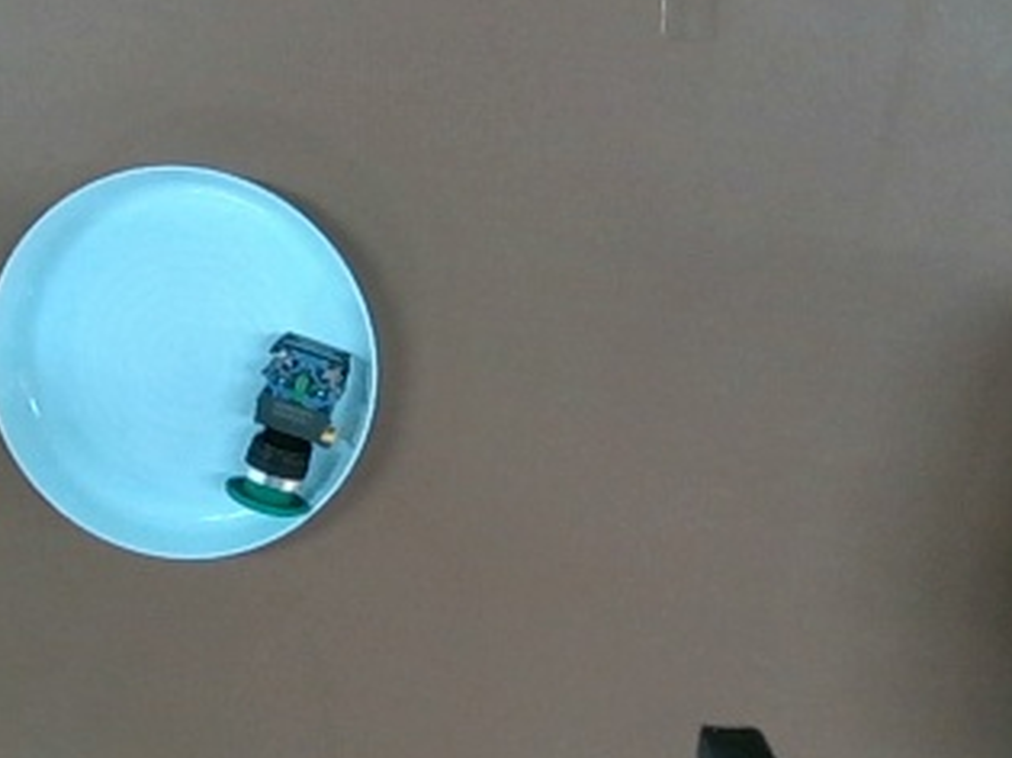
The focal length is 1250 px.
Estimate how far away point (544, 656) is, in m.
0.595
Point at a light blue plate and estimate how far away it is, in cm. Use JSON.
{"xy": [142, 300], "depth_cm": 58.8}
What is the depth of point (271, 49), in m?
0.565
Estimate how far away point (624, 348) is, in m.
0.569
